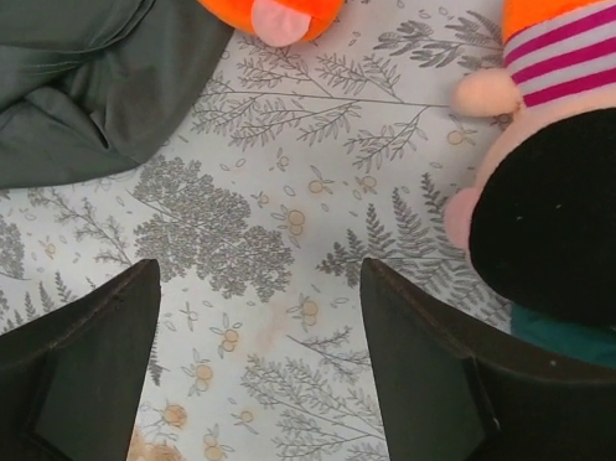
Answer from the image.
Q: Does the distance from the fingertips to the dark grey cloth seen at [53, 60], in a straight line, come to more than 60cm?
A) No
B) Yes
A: A
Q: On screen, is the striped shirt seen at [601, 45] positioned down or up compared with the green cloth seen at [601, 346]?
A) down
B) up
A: B
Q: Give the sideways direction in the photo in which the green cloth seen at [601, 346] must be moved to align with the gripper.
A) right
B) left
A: B
